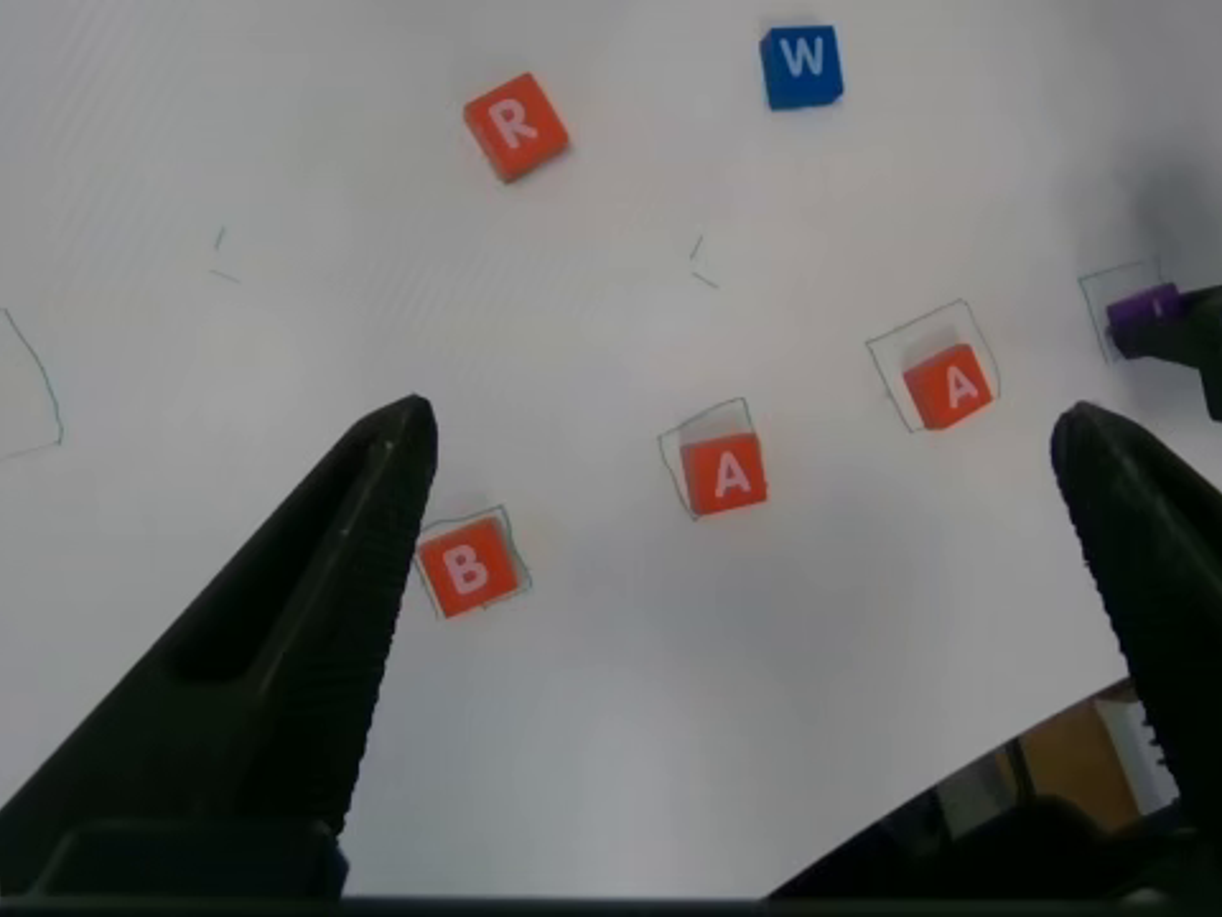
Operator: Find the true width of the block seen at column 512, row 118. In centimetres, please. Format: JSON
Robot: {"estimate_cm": 3.2}
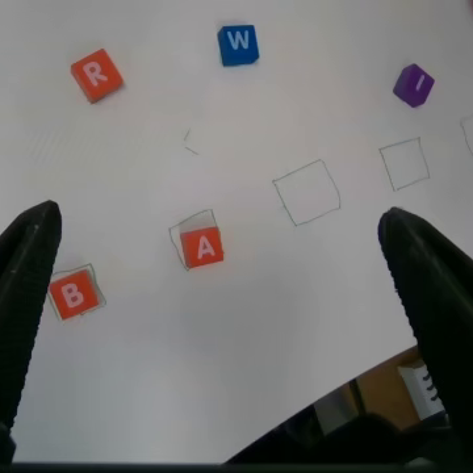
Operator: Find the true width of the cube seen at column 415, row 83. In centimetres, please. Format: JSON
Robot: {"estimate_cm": 3.4}
